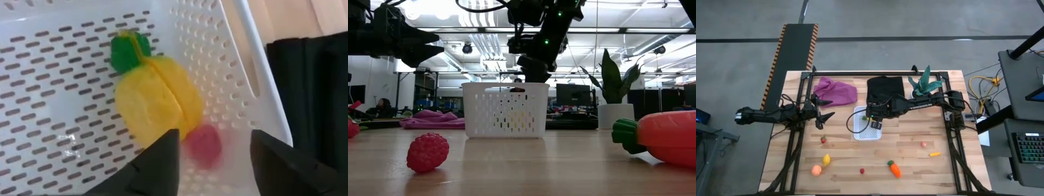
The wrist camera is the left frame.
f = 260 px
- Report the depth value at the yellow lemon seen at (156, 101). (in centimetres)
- 16.0 cm
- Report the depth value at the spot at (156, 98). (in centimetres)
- 16.0 cm
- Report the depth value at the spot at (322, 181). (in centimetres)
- 6.2 cm
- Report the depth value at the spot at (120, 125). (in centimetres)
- 18.0 cm
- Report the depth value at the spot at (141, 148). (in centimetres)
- 18.2 cm
